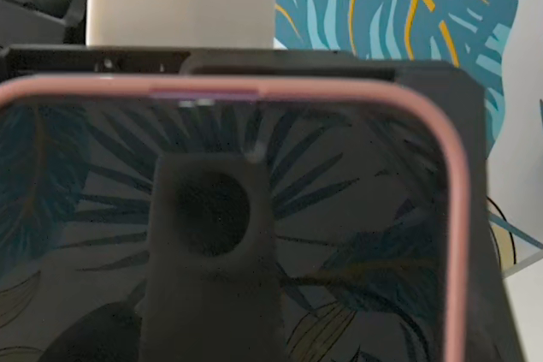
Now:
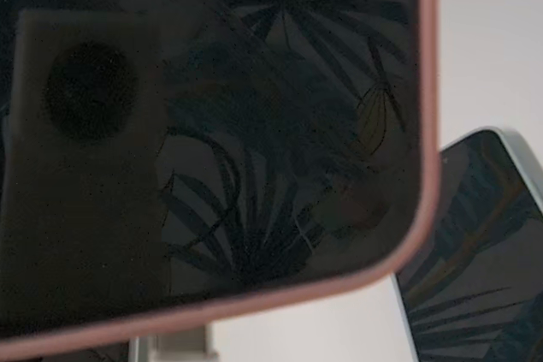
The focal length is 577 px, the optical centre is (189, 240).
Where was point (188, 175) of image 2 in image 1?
moved
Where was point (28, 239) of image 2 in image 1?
moved
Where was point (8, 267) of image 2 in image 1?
moved
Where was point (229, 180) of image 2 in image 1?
moved
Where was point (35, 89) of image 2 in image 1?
moved
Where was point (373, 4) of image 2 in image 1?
moved
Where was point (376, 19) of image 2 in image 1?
moved
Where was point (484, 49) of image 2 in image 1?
out of view
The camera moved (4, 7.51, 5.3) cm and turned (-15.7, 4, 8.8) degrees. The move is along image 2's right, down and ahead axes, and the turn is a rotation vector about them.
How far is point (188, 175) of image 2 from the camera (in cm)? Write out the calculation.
Same point in image 1: it moved, so can't triangulate
Depth ≈ 7.2 cm
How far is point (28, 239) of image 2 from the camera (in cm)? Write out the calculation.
Same point in image 1: it moved, so can't triangulate
Depth ≈ 7.0 cm
